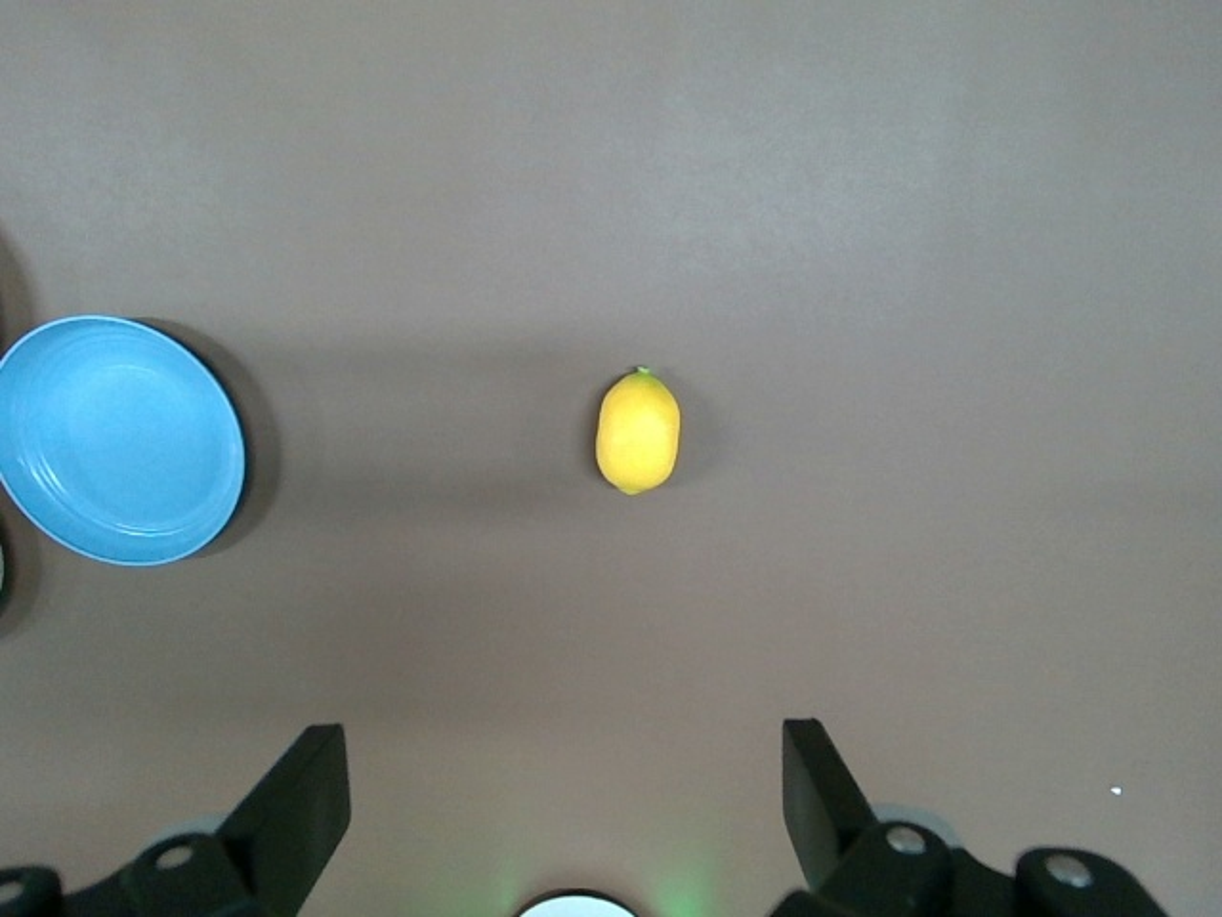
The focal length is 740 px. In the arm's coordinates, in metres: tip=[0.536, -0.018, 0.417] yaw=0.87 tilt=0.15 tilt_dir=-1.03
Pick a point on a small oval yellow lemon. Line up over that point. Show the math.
Small oval yellow lemon: at (638, 419)
Where the gripper would land: (618, 413)
Gap right in the picture ≈ 0.013 m
Gap up in the picture ≈ -0.003 m
Picture right, in the arm's axes = (cos(yaw), sin(yaw)) = (cos(0.87), sin(0.87)) = (0.645, 0.764)
Picture up, in the arm's axes = (-sin(yaw), cos(yaw)) = (-0.764, 0.645)
Move = gap right * picture right + gap up * picture up = 0.013 * (0.645, 0.764) + (-0.003) * (-0.764, 0.645) = (0.011, 0.008) m
Target = tip + move = (0.536, -0.018) + (0.011, 0.008) = (0.547, -0.010) m
Length of the move = sqrt(0.011^2 + 0.008^2) = 0.014 m
Lined up before moving (within 0.02 m)? 0.014 < 0.02, so yes
